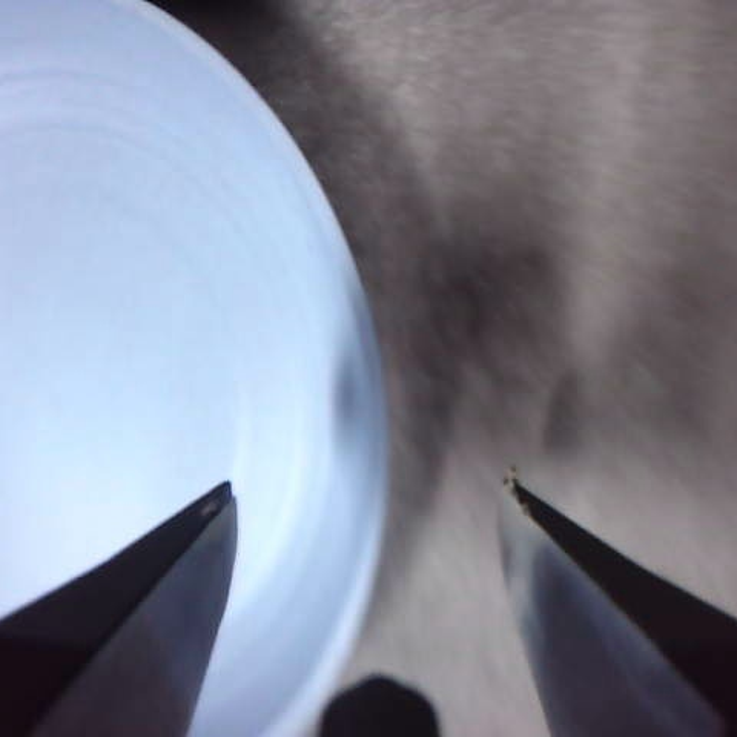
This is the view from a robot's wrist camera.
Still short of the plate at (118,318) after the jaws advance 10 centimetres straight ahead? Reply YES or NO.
NO.
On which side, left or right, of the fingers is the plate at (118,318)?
Left.
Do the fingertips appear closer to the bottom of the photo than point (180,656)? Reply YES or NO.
NO.
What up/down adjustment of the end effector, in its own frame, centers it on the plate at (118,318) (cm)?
Up 2.0 centimetres.
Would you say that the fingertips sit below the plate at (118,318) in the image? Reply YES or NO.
YES.
